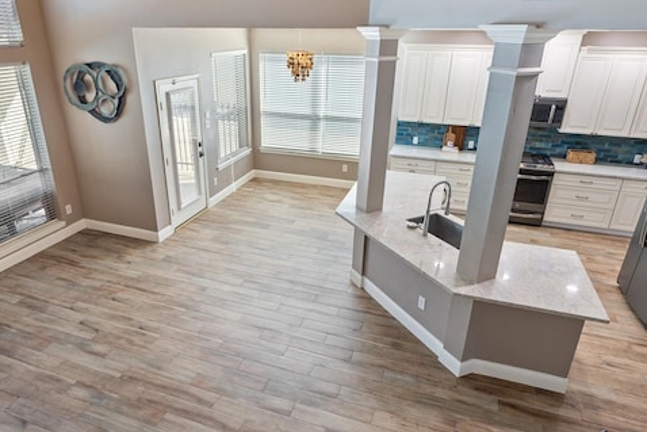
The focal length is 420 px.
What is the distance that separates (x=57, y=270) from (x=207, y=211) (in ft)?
7.28

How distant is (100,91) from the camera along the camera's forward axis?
15.0 ft

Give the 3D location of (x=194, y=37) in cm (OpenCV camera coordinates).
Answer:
(-172, -236, 537)

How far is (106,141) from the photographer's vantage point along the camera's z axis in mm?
4850

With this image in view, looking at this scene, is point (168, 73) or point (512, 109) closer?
point (512, 109)

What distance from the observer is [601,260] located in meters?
5.27

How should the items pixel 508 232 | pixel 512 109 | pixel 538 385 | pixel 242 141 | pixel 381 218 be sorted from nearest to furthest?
pixel 512 109
pixel 538 385
pixel 381 218
pixel 508 232
pixel 242 141

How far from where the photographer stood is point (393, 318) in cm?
399

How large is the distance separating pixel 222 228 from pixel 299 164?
2269mm

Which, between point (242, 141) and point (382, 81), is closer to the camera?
point (382, 81)

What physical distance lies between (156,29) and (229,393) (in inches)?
148

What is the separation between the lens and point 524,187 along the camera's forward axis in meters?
5.92

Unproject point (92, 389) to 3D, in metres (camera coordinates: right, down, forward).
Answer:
(-1.75, 1.31, 3.01)

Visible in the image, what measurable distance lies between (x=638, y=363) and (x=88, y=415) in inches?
170

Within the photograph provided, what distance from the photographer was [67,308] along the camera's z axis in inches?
153

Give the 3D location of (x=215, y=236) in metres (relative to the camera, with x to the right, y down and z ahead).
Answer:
(-1.44, 0.27, 5.43)

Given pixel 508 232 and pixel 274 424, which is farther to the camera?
pixel 508 232

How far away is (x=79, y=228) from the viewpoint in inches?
209

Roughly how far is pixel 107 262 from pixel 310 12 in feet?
11.5

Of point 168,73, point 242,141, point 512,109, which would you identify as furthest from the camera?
point 242,141

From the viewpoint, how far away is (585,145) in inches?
239

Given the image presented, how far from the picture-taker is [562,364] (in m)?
3.21

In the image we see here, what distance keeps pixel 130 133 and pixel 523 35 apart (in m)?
4.08
